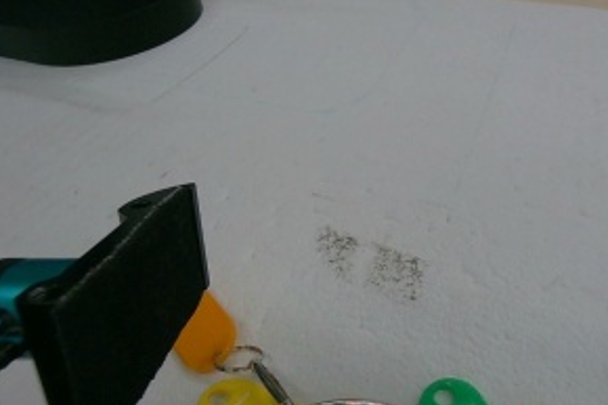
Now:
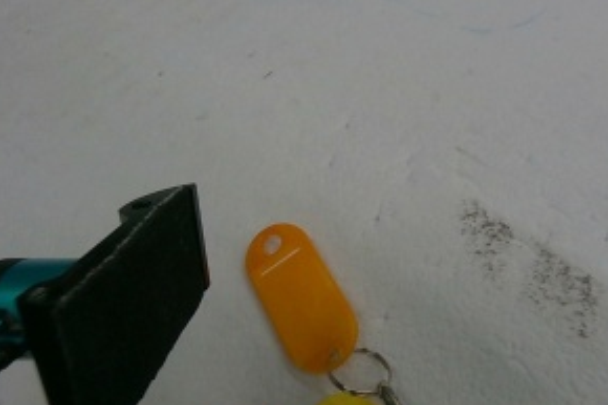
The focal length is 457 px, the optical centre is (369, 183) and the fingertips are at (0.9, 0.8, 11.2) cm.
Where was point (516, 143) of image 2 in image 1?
[358, 181]
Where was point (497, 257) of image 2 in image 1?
[346, 260]
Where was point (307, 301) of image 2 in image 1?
[196, 321]
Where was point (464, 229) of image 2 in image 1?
[320, 248]
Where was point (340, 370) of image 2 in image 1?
[225, 362]
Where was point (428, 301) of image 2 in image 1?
[294, 302]
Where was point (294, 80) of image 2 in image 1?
[185, 174]
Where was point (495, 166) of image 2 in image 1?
[342, 200]
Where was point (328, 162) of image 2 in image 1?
[213, 226]
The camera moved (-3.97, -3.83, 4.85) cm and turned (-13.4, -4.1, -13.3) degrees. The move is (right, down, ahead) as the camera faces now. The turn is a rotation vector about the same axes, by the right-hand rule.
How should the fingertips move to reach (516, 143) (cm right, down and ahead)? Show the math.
Match in image 1: (358, 181)
Lens distortion: small
Without the rotation = (358, 181) rotated by (13.4, 4.1, 13.3) degrees = (404, 74)
Parallax in x = 404 - 516 = -112 px
Pixels from centre = 404 - 369 = 35 px
Depth = (focal length * move right - pixels from centre * move ahead) / parallax = (457 * (-3.97) - 35 * 4.85) / (-112) = (-1814.29 - 169.75) / (-112) = -1984.04 / (-112) = 17.7 cm
Right of the camera = (x - centre x) * depth / focal length = (516 - 369) * 17.7 / 457 = 5.7 cm
Down from the camera = (y - centre y) * depth / focal length = (143 - 183) * 17.7 / 457 = -1.5 cm
Offset = (right, down, depth) - fingertips = (5.7, -1.5, 17.7) - (0.9, 0.8, 11.2) = (4.8, -2.3, 6.5) cm
Would closing now pinch that exact spot? no
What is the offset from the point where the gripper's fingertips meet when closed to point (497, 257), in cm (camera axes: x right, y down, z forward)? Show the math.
Match in image 1: (346, 260)
Lens distortion: small
Without the rotation = (346, 260) rotated by (13.4, 4.1, 13.3) degrees = (374, 150)
Parallax in x = 374 - 497 = -123 px
Pixels from centre = 374 - 369 = 5 px
Depth = (focal length * move right - pixels from centre * move ahead) / parallax = (457 * (-3.97) - 5 * 4.85) / (-123) = (-1814.29 - 24.25) / (-123) = -1838.54 / (-123) = 14.9 cm
Right of the camera = (x - centre x) * depth / focal length = (497 - 369) * 14.9 / 457 = 4.2 cm
Down from the camera = (y - centre y) * depth / focal length = (257 - 183) * 14.9 / 457 = 2.4 cm
Offset = (right, down, depth) - fingertips = (4.2, 2.4, 14.9) - (0.9, 0.8, 11.2) = (3.3, 1.6, 3.7) cm
Would closing now pinch that exact spot? no
